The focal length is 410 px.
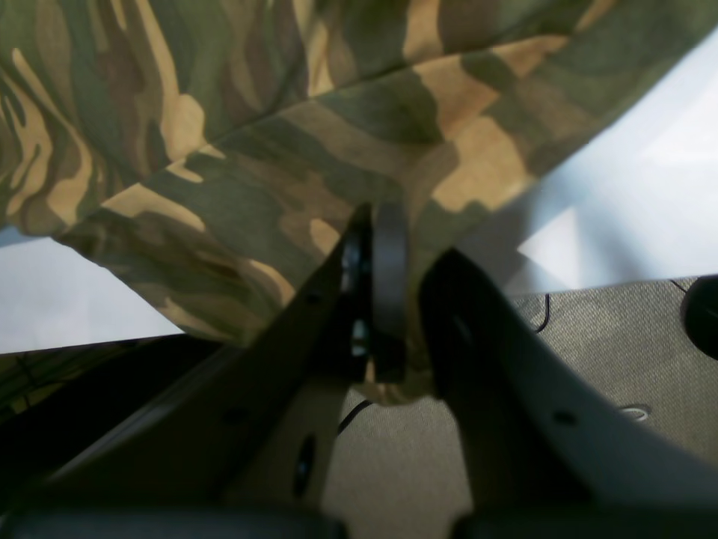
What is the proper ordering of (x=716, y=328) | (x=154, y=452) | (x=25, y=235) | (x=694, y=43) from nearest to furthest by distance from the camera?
(x=154, y=452) < (x=694, y=43) < (x=25, y=235) < (x=716, y=328)

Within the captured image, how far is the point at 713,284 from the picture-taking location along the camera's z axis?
2.131ft

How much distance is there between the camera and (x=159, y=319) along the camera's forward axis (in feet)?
0.628

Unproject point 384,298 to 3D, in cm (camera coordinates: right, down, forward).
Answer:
(0.6, 0.6, 9.0)

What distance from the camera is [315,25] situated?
10.6 centimetres

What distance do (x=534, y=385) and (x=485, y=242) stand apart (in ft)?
0.183

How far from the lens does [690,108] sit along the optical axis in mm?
77

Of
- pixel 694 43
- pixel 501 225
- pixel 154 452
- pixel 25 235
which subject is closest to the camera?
pixel 154 452

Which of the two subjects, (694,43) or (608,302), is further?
(608,302)

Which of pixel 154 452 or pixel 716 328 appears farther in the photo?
pixel 716 328

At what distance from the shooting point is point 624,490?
4.3 centimetres

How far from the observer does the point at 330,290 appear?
0.286 feet

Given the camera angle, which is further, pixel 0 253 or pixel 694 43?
pixel 0 253

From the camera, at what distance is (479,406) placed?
7.1cm

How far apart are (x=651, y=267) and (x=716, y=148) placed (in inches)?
1.13

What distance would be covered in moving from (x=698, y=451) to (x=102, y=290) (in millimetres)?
1102

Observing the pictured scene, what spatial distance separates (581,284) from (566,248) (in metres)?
0.011

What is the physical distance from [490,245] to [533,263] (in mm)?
12

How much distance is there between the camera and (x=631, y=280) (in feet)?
0.313

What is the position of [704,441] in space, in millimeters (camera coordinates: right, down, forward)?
(725, 361, 789)

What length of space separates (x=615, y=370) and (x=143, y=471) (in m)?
0.972

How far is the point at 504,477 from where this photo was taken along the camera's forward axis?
6.4 centimetres

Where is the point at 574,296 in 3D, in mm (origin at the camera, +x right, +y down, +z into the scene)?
(438, 55, 794)
